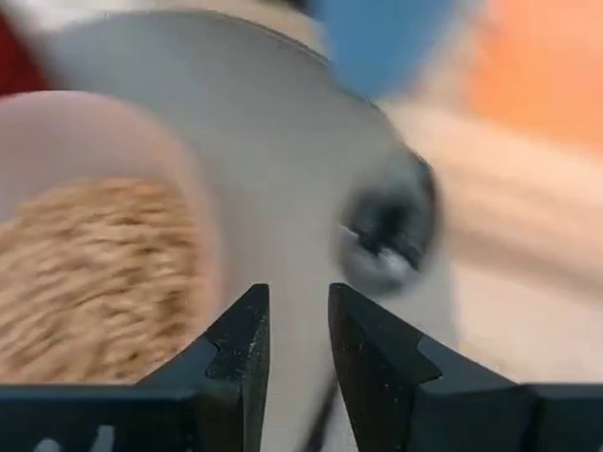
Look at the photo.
Q: Tell me the distance from the camera to the point at (168, 325). Answer in a sentence.
A: I'd say 0.179m.
Q: which one closer to camera, the point at (317, 86) or the point at (69, 148)? Tell me briefly.
A: Looks like the point at (69, 148).
Q: Which is farther out, the point at (300, 328) or the point at (157, 82)? Tell me briefly.
A: The point at (157, 82).
Q: Between the point at (147, 251) and the point at (485, 97), which is further from where the shot was taken? Tell me briefly.
A: The point at (485, 97).
